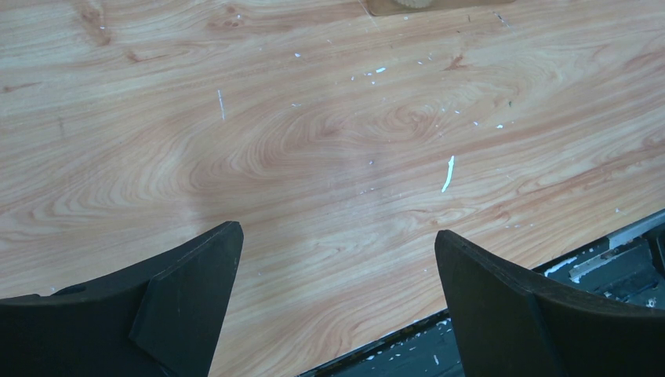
- which nearer point column 285, row 284 vs point column 571, row 111: point column 285, row 284
- farther target (point column 514, row 351, point column 312, row 321): point column 312, row 321
- depth of point column 489, row 203 (cm): 30.7
